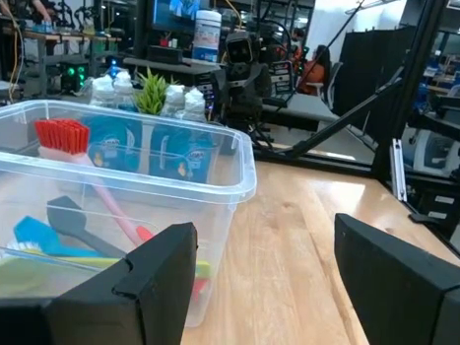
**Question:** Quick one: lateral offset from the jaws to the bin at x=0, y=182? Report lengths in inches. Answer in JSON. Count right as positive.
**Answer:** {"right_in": -6.9}

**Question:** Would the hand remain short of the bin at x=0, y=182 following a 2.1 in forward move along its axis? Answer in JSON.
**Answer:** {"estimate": true}

